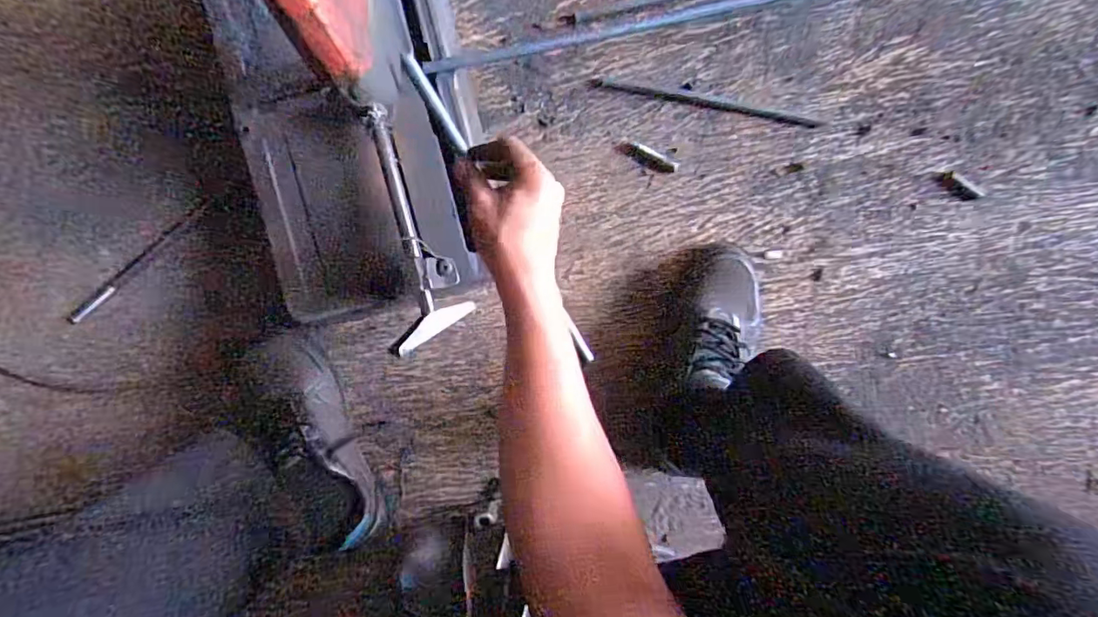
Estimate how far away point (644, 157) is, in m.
0.62
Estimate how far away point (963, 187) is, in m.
0.62
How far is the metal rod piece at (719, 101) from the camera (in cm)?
62.2
